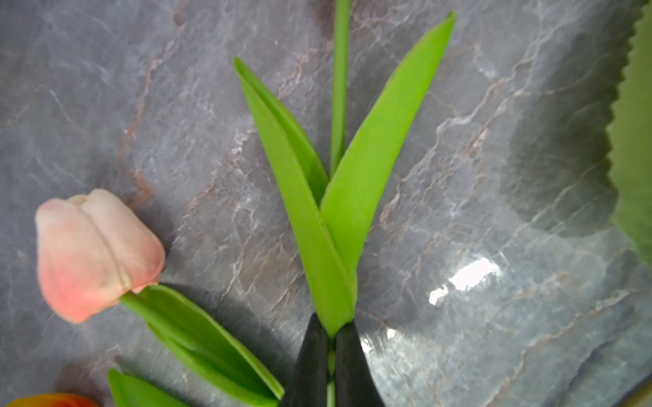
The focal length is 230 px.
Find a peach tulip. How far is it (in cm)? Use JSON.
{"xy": [100, 252], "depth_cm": 8.1}
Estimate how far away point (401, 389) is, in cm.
9.7
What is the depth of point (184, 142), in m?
0.097
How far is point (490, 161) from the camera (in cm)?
8.1
